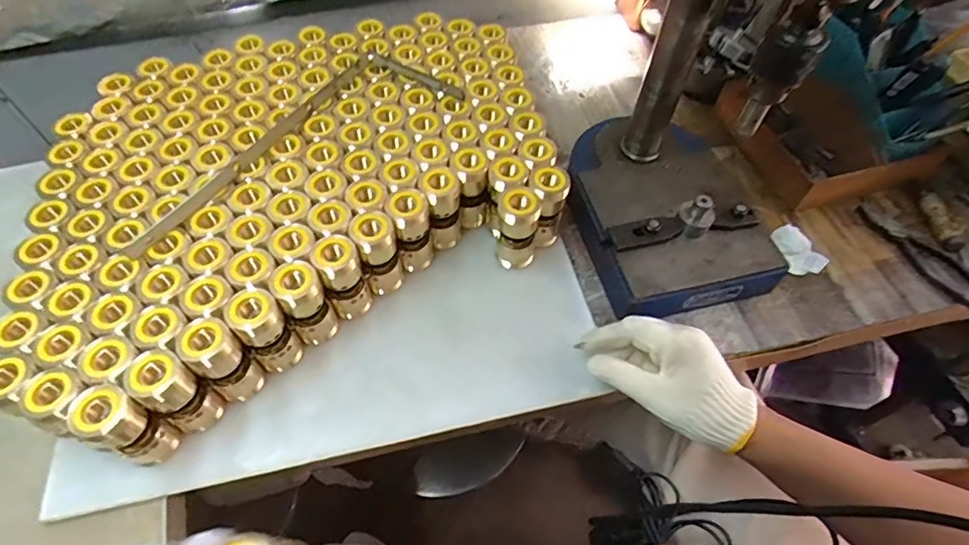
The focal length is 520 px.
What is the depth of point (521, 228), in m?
0.522
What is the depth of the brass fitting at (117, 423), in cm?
42.4
